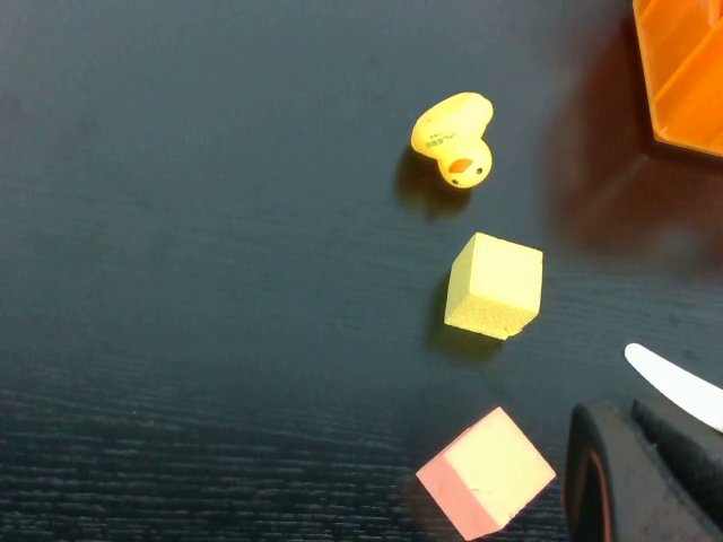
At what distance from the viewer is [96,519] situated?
10.98 inches

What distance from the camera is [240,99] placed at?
0.406 m

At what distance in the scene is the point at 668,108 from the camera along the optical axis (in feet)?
1.514

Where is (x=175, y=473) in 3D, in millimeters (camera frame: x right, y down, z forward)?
(-78, 83, 294)

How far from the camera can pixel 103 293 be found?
327 millimetres

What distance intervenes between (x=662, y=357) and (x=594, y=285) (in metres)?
0.054

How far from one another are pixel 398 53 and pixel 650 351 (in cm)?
24.6

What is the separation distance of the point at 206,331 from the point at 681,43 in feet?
1.215

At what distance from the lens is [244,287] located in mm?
346

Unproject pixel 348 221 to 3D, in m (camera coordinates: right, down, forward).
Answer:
(-0.005, -0.033, 0.381)

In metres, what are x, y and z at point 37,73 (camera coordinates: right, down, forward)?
(-0.177, -0.115, 0.381)

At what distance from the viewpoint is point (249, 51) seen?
42.6 cm

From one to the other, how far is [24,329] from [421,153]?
23.2cm

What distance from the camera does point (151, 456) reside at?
0.971ft

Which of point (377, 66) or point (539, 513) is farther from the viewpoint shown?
point (377, 66)

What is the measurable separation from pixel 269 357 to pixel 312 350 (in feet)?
0.071

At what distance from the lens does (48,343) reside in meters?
0.309

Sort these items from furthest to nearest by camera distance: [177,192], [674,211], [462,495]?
1. [674,211]
2. [177,192]
3. [462,495]

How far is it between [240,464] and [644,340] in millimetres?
235

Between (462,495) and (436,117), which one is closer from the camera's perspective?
(462,495)

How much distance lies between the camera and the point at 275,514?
29.6 centimetres

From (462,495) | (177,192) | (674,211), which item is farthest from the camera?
(674,211)
